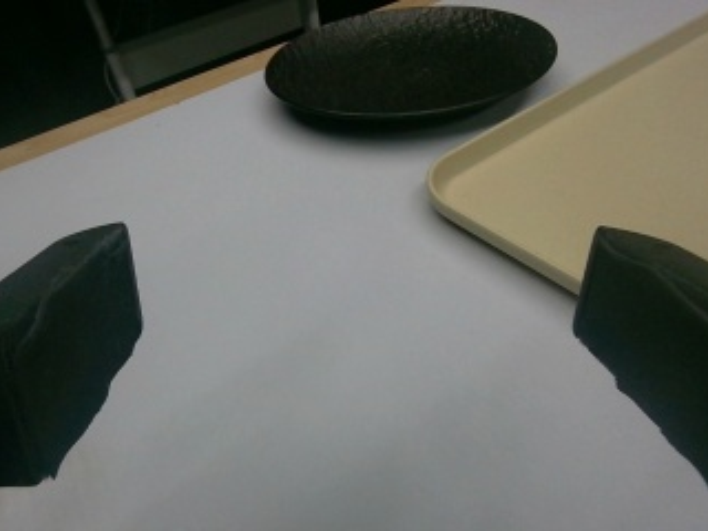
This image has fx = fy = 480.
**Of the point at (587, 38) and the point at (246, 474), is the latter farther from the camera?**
No

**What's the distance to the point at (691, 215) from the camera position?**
234 mm

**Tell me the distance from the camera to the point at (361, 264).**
230 mm

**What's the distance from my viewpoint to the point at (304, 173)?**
298 mm

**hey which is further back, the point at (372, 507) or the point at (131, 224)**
The point at (131, 224)

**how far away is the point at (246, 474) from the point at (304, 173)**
189 mm

